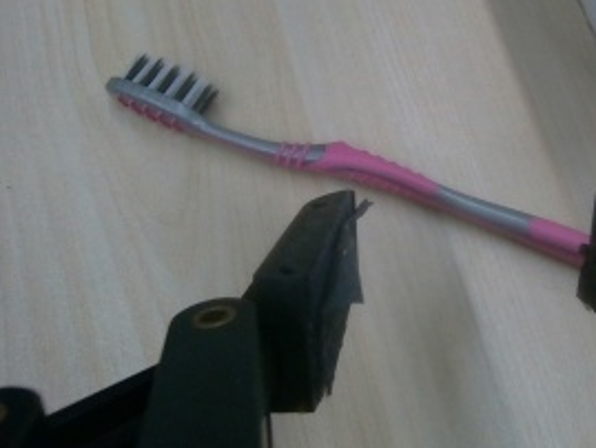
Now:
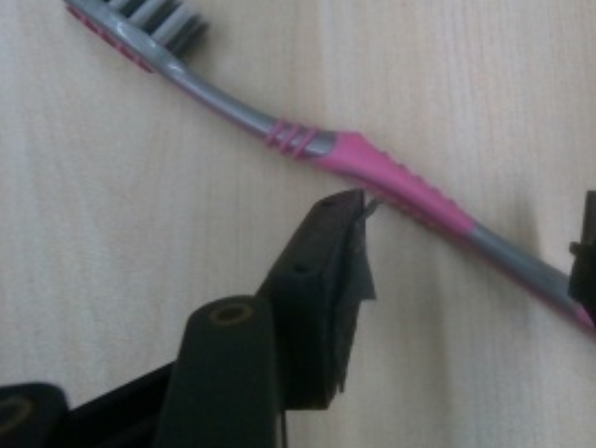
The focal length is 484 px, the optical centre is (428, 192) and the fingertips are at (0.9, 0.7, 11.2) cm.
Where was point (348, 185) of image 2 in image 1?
[341, 184]
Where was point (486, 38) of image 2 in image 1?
[416, 66]
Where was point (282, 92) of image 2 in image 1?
[278, 128]
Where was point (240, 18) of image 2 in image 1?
[238, 85]
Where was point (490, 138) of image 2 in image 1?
[436, 131]
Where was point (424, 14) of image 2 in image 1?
[369, 58]
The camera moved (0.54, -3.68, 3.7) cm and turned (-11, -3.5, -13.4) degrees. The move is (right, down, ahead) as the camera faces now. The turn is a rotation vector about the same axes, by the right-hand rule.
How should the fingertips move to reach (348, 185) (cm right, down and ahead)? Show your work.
Match in image 1: (341, 184)
Lens distortion: small
With the camera's turn undone = (341, 184) rotated by (11, 3.5, 13.4) degrees = (384, 74)
Parallax in y = 74 - 185 = -111 px
Pixels from centre = 74 - 192 = -118 px
Depth = (focal length * move down - pixels from centre * move ahead) / parallax = (484 * (-3.68) - (-118) * 3.7) / (-111) = (-1781.12 - (-436.6)) / (-111) = -1344.52 / (-111) = 12.1 cm
Right of the camera = (x - centre x) * depth / focal length = (348 - 428) * 12.1 / 484 = -2.0 cm
Down from the camera = (y - centre y) * depth / focal length = (185 - 192) * 12.1 / 484 = -0.2 cm
From the fingertips = (right, down, depth) - fingertips = (-2.0, -0.2, 12.1) - (0.9, 0.7, 11.2) = (-2.9, -0.9, 0.9) cm
Between the fingers? maybe
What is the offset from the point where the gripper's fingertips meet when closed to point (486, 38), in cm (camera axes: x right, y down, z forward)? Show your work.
Match in image 1: (416, 66)
Lens distortion: small
With the camera's turn undone = (416, 66) rotated by (11, 3.5, 13.4) degrees = (489, -35)
Parallax in y = -35 - 38 = -73 px
Pixels from centre = -35 - 192 = -227 px
Depth = (focal length * move down - pixels from centre * move ahead) / parallax = (484 * (-3.68) - (-227) * 3.7) / (-73) = (-1781.12 - (-839.9)) / (-73) = -941.22 / (-73) = 12.9 cm
Right of the camera = (x - centre x) * depth / focal length = (486 - 428) * 12.9 / 484 = 1.5 cm
Down from the camera = (y - centre y) * depth / focal length = (38 - 192) * 12.9 / 484 = -4.1 cm
From the fingertips = (right, down, depth) - fingertips = (1.5, -4.1, 12.9) - (0.9, 0.7, 11.2) = (0.6, -4.8, 1.7) cm
Between the fingers? no
